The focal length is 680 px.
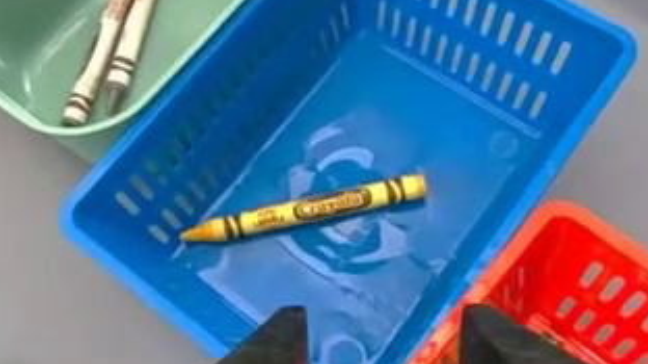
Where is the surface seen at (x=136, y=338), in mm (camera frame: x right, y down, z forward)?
(-68, 57, 242)

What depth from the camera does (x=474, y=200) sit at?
9.84 inches

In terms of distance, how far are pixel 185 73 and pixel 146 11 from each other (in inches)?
3.56

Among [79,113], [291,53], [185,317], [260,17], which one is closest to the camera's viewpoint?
[185,317]

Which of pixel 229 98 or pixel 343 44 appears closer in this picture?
pixel 229 98

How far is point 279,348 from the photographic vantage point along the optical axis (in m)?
0.087

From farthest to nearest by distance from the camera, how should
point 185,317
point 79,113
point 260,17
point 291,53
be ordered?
point 79,113 > point 291,53 > point 260,17 > point 185,317

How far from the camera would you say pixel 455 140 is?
26.0 cm

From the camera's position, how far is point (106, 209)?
0.212 metres

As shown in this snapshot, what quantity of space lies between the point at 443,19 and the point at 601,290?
114 millimetres

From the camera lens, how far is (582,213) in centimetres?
18.4

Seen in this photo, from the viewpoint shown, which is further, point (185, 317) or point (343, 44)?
point (343, 44)

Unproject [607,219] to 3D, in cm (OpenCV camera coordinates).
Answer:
(10.3, 1.4, 24.6)

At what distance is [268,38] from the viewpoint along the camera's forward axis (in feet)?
0.778

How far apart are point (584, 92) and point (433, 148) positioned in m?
0.058

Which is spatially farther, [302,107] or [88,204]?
[302,107]

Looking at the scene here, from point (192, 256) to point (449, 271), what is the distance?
0.310ft

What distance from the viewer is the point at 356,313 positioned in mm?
237

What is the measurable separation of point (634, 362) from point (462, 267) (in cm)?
6.2

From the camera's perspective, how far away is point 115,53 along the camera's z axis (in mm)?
286

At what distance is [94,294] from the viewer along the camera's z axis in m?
0.251

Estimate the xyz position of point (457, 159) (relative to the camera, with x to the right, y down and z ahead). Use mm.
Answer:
(51, -8, 257)

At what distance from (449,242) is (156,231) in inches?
4.13
